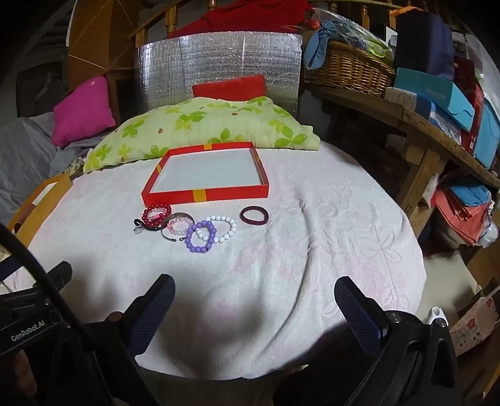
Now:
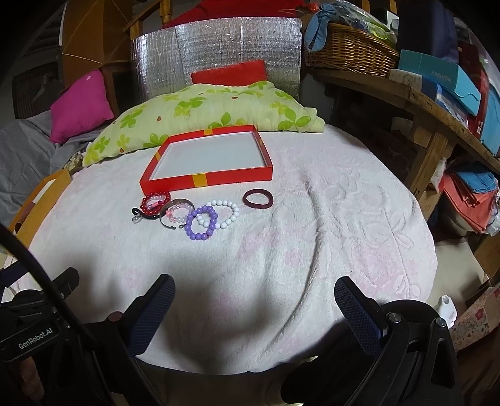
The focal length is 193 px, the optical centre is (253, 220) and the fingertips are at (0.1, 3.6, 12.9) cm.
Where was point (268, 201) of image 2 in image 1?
[264, 218]
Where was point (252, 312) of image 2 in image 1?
[247, 320]
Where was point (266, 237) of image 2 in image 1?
[261, 251]
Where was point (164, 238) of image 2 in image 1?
[165, 249]
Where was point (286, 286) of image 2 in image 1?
[279, 297]
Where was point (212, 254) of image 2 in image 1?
[210, 266]
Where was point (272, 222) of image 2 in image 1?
[267, 238]
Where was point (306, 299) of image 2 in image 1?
[297, 310]
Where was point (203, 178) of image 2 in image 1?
[203, 193]
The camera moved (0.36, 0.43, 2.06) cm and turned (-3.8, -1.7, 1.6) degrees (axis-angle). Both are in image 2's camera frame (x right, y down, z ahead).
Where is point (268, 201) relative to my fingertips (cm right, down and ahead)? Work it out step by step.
In image 1: (264, 218)
Lens distortion: small
With the camera's turn undone = (264, 218) rotated by (3.8, 1.7, -1.6) degrees = (270, 205)
Parallax in y = 205 - 201 = 4 px, too small to triangulate
Depth ≈ 31.8 cm
Right of the camera ≈ 2.6 cm
Down from the camera ≈ -3.0 cm
Offset = (right, down, depth) - fingertips = (2.6, -3.0, 31.8) - (0.1, 3.6, 12.9) = (2.5, -6.6, 18.9) cm
Between the fingers? no
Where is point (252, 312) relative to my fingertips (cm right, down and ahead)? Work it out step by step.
In image 1: (247, 320)
Lens distortion: too large to triangulate
Depth ≈ 20.8 cm
Right of the camera ≈ -0.1 cm
Down from the camera ≈ 10.9 cm
Offset = (right, down, depth) - fingertips = (-0.1, 10.9, 20.8) - (0.1, 3.6, 12.9) = (-0.2, 7.3, 7.9) cm
Between the fingers? no
